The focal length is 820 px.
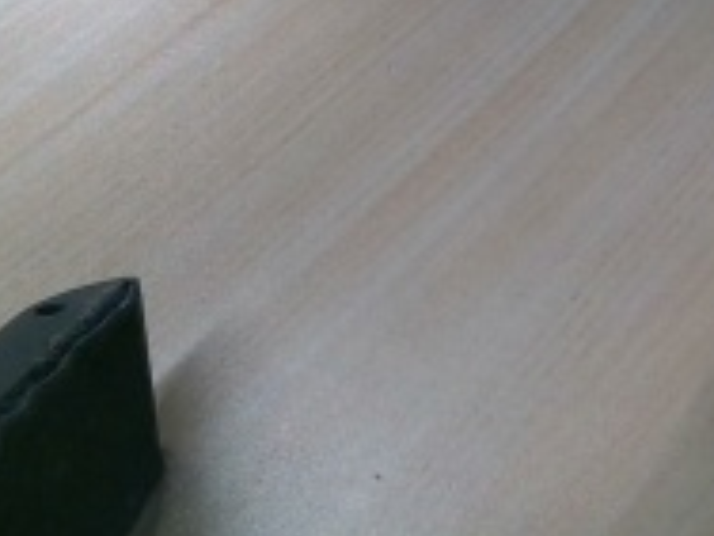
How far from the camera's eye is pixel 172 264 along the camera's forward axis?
11.8 cm

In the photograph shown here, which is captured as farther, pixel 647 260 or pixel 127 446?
pixel 647 260

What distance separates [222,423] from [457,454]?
3.0 centimetres

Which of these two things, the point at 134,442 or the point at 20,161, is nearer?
the point at 134,442

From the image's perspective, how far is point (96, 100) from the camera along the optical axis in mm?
132

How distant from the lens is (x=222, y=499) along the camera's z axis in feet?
0.333

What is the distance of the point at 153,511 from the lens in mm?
101

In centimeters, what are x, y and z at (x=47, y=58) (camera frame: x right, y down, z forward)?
(-5.0, -3.4, 13.7)

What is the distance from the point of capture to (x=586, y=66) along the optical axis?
0.427ft

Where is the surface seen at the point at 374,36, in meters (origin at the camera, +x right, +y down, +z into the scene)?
(0.003, -0.038, 0.136)

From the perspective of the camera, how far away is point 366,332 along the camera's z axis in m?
0.111

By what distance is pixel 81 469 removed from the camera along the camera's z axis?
0.076 metres

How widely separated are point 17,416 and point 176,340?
1.78 inches

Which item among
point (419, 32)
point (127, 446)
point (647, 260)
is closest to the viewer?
point (127, 446)

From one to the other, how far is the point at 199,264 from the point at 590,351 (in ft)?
0.181

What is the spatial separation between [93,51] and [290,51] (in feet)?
0.106

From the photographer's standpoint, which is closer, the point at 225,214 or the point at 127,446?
the point at 127,446

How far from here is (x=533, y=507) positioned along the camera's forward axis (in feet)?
0.323

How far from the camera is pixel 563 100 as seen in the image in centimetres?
12.7

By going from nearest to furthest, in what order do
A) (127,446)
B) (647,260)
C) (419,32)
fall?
(127,446), (647,260), (419,32)

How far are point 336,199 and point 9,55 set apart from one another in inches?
2.42

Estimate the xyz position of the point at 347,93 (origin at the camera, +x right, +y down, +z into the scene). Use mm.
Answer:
(-1, -28, 130)

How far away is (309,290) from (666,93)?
0.212 feet
